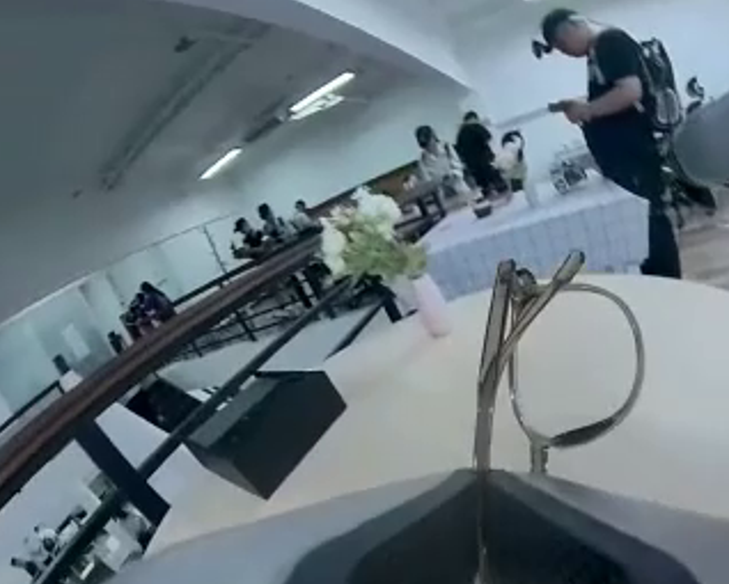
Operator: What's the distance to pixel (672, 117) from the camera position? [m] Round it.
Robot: Somewhere near 0.96 m.
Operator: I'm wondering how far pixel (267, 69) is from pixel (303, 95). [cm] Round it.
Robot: Best guess: 130 cm.
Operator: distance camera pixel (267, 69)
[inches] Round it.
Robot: Close to 172 in.
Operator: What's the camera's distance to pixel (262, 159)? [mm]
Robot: 6312 mm or so.
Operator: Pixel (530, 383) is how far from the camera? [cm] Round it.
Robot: About 42 cm.
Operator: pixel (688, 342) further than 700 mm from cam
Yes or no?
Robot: no
